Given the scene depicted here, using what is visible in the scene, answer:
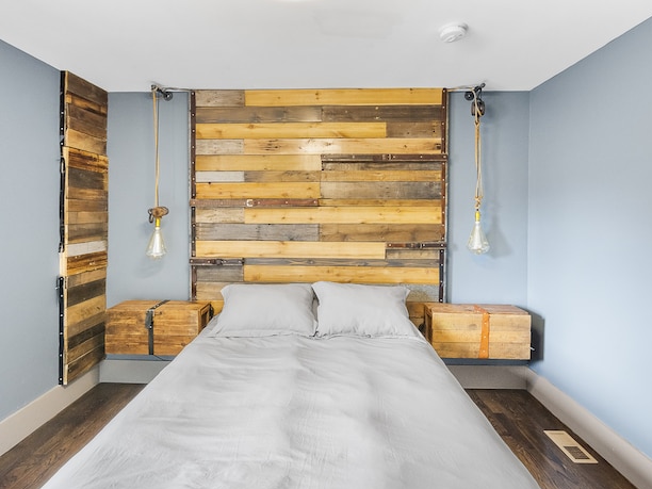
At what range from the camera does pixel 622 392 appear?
231 centimetres

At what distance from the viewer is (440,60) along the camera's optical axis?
8.79 feet

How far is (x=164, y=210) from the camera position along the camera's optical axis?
3.25 m

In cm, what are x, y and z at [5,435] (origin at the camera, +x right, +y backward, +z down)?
(-194, -239, 116)

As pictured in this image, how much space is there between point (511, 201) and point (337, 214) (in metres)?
1.47

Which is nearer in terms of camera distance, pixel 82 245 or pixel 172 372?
pixel 172 372

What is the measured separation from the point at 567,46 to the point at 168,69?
265cm

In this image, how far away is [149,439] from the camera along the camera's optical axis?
1.45 m

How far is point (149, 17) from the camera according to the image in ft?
6.97

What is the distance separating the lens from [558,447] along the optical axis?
8.10ft

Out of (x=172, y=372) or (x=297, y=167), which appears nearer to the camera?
(x=172, y=372)

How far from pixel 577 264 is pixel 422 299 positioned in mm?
1152

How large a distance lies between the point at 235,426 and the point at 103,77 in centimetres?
280

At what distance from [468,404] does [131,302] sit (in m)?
2.74

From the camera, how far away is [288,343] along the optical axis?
8.44ft

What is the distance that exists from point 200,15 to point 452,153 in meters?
2.17

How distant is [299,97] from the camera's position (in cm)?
331

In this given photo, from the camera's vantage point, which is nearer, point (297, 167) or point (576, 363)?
point (576, 363)

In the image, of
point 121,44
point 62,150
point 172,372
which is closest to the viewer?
point 172,372

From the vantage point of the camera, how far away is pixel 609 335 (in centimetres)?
242

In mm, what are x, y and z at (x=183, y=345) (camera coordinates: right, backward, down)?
(-1083, -3016, 770)

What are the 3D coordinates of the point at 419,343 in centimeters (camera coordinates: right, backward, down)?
(61, -262, 65)

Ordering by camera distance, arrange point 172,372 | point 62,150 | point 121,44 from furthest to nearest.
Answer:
1. point 62,150
2. point 121,44
3. point 172,372
